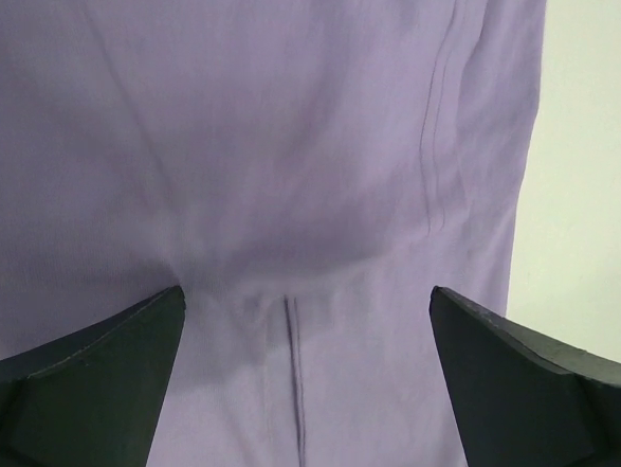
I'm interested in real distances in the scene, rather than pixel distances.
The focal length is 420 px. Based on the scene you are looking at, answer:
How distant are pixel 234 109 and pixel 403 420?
18.2 cm

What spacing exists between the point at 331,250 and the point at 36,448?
0.405ft

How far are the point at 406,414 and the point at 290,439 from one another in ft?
0.23

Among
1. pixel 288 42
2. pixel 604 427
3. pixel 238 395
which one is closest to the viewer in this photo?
pixel 604 427

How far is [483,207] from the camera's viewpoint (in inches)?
8.05

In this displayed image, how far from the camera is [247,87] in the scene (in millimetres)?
142

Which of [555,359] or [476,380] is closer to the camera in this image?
[555,359]

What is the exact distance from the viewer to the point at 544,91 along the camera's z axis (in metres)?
0.20

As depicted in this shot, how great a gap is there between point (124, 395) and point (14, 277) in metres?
0.06

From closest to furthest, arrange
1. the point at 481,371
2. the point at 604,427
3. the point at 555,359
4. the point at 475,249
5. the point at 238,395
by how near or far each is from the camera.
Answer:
the point at 604,427
the point at 555,359
the point at 481,371
the point at 238,395
the point at 475,249

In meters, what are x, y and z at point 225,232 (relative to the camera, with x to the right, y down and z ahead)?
(-0.032, 0.000, 0.155)

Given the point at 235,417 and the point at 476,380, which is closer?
the point at 476,380

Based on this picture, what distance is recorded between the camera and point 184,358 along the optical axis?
16.2 cm

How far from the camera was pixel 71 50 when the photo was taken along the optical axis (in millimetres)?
119

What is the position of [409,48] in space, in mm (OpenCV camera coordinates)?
(38, -72, 162)

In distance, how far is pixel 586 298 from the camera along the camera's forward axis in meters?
0.27

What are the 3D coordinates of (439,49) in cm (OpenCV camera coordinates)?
(5.2, -7.4, 16.9)

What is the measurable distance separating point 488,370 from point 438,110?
119 millimetres

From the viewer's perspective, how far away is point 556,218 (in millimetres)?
234

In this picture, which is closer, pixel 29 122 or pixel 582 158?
pixel 29 122

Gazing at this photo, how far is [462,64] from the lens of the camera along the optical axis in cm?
17.9

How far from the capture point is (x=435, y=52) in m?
0.17

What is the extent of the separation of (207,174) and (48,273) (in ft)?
0.20
